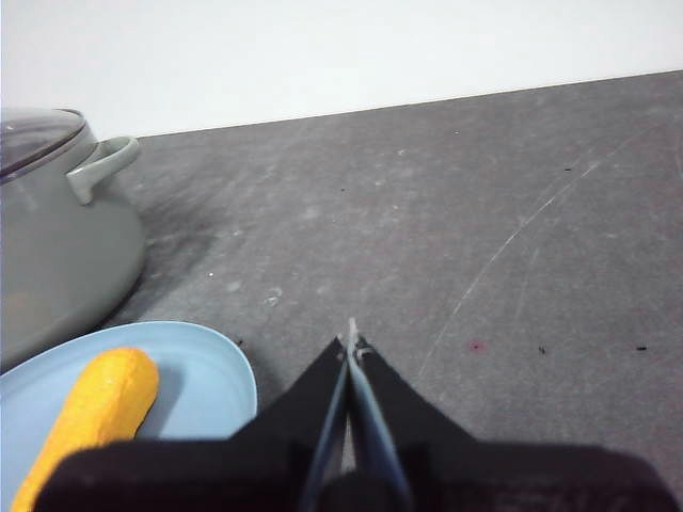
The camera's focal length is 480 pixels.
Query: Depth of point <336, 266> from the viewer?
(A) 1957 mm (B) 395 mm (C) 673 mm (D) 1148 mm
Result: (B) 395 mm
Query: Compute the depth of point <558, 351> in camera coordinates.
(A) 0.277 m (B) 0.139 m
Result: (A) 0.277 m
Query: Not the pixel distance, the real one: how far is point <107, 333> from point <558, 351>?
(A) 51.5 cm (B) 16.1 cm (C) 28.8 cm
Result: (C) 28.8 cm
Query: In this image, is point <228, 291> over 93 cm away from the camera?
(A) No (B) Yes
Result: (A) No
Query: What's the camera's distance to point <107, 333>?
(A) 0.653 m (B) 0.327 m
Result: (B) 0.327 m
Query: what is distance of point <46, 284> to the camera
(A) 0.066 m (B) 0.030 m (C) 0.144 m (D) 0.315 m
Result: (D) 0.315 m
